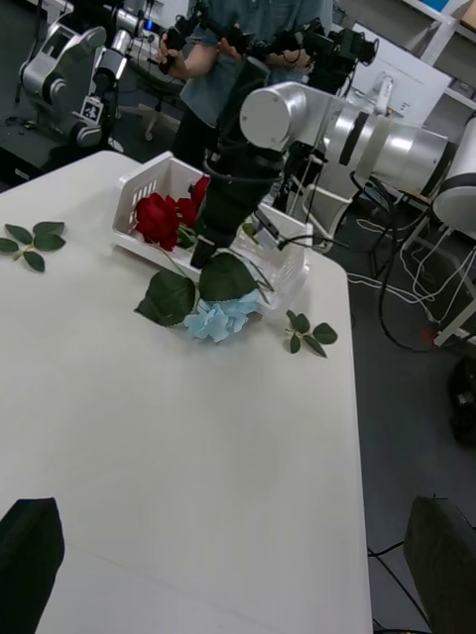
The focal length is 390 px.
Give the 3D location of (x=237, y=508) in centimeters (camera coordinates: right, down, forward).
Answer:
(0.2, 21.9, 44.1)

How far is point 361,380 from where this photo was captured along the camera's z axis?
202.8 cm

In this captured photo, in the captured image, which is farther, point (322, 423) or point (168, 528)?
point (322, 423)

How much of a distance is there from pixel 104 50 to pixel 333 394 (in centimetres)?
206.2

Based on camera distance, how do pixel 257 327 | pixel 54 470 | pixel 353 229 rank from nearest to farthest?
pixel 54 470 → pixel 257 327 → pixel 353 229

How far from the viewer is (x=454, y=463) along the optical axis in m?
1.84

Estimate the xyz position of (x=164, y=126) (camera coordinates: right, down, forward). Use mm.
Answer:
(-657, -1755, 3544)

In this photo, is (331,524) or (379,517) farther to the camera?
(379,517)

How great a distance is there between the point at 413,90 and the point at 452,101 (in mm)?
2748

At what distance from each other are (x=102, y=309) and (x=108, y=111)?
1977mm

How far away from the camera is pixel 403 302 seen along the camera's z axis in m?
2.96

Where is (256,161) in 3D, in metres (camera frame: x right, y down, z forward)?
(0.027, -0.206, 0.512)

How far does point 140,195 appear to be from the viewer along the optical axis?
0.75 meters

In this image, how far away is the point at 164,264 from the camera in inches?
27.38

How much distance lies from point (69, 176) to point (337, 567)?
0.86 metres

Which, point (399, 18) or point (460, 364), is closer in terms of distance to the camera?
point (460, 364)

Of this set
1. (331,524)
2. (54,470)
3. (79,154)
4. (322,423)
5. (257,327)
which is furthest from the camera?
(79,154)

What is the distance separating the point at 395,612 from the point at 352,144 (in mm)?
1438

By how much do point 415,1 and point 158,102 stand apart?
2928 millimetres

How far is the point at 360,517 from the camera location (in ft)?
1.63

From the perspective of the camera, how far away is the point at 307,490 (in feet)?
1.63

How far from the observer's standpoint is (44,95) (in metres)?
1.77

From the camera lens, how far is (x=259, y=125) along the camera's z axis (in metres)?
0.48
